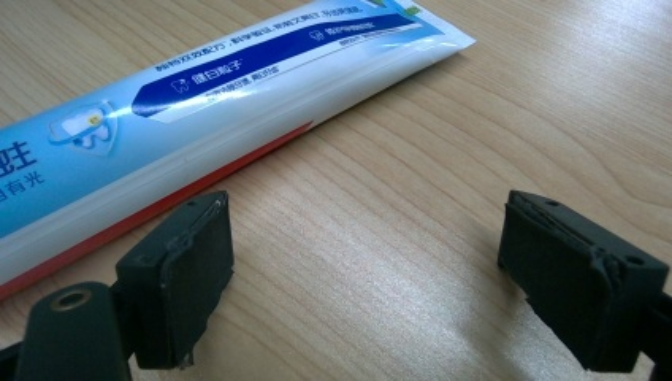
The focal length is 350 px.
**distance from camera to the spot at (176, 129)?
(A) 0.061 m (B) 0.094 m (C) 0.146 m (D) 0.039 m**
B

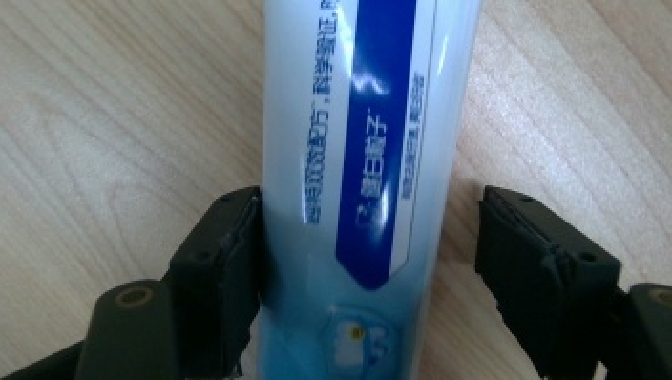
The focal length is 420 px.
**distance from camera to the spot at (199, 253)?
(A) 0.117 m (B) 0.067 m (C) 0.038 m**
B

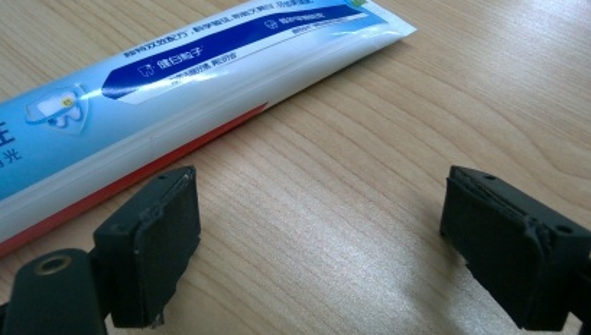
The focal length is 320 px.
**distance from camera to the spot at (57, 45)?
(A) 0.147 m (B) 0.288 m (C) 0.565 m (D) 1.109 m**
A

